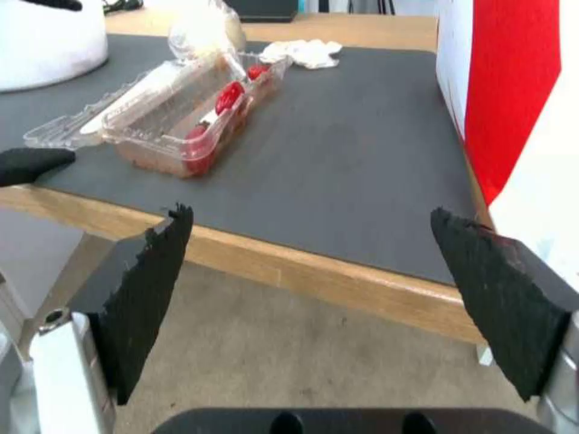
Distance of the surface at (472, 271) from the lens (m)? Somewhere near 0.100 m.
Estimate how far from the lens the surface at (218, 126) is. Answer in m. The camera is 0.241 m from the surface at (218, 126).
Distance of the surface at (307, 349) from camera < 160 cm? Yep
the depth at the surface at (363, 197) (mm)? The camera is 231 mm from the surface at (363, 197).
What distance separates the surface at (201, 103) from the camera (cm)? About 34.9 cm from the camera.
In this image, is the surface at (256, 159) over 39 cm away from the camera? Nope
